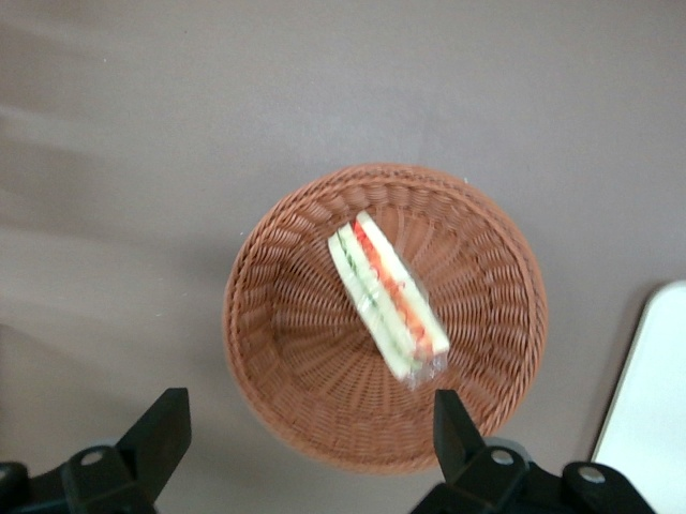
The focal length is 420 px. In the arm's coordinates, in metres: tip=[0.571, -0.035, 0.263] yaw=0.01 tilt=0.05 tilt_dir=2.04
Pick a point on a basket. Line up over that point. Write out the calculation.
Basket: at (313, 375)
Going straight down, the gripper lands at: (337, 285)
Offset right in the image ≈ -0.027 m
Offset up in the image ≈ -0.096 m
Image right, in the arm's axes = (cos(yaw), sin(yaw)) = (cos(0.01), sin(0.01)) = (1.000, 0.010)
Image up, in the arm's axes = (-sin(yaw), cos(yaw)) = (-0.010, 1.000)
Move = offset right × image right + offset up × image up = -0.027 × (1.000, 0.010) + (-0.096) × (-0.010, 1.000) = (-0.026, -0.096) m
New position = tip + move = (0.571, -0.035) + (-0.026, -0.096) = (0.545, -0.131) m
Length of the move = √((-0.026)² + (-0.096)²) = 0.099 m
Already lined up (within 0.02 m)? 0.099 ≥ 0.02, so no
